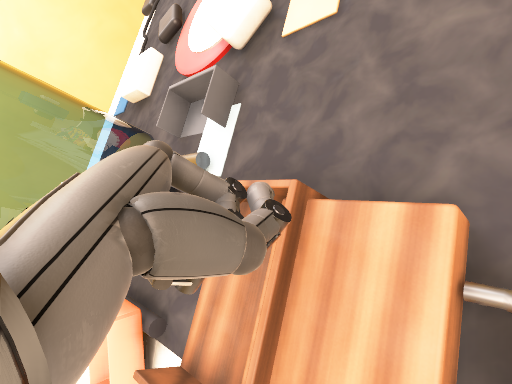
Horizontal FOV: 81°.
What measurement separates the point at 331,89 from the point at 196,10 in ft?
1.66

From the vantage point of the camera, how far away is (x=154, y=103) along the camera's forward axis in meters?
0.71

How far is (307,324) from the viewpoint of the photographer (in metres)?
0.22

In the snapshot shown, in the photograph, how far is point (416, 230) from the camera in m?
0.19

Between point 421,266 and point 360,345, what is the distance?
0.06 meters

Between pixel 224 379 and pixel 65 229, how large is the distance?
0.988 feet

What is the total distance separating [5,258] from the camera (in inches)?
2.20

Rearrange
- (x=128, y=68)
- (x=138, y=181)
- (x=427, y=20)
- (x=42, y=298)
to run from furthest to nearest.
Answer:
(x=128, y=68), (x=427, y=20), (x=138, y=181), (x=42, y=298)

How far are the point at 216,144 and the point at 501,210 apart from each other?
14.06 inches

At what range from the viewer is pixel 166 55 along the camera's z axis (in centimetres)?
76.1

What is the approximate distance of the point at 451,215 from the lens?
0.597ft

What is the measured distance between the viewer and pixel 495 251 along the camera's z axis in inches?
7.78

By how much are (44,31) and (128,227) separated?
183.6 cm

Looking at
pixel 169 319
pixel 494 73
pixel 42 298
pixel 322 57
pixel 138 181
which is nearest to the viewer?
pixel 42 298

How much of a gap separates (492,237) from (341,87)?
0.21 m

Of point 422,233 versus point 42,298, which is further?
point 422,233

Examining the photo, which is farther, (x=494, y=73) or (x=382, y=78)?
(x=382, y=78)

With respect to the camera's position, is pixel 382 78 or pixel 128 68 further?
pixel 128 68

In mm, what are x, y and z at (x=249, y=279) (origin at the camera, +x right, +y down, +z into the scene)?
(-7, 95, 324)

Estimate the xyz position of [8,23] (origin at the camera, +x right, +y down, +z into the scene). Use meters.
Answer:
(-1.102, -0.750, 1.331)

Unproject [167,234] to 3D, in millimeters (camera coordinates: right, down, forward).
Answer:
(-23, 11, 78)

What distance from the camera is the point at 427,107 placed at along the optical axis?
0.852 ft

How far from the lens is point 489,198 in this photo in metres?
0.21
